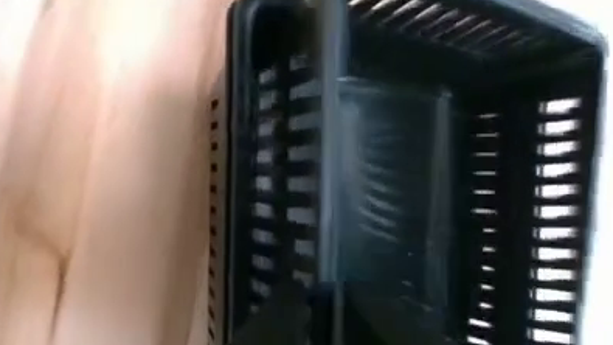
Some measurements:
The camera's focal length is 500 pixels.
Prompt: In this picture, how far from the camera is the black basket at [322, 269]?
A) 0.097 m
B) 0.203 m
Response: A)

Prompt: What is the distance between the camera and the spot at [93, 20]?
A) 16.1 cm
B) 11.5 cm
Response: A)

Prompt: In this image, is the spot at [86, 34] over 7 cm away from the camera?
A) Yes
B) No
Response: A)

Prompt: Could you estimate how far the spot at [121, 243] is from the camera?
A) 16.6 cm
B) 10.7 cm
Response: A)

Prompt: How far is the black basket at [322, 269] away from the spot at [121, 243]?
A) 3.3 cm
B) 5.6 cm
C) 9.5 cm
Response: C)

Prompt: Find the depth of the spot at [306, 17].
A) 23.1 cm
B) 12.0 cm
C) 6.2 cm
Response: B)

